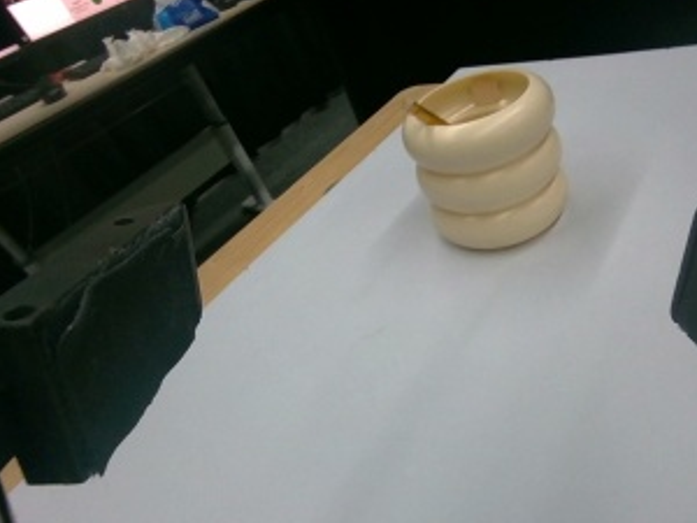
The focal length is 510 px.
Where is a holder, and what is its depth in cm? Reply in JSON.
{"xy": [486, 159], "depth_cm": 31.1}
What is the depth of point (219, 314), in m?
0.414
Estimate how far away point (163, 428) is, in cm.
33.4
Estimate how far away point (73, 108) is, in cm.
105.0
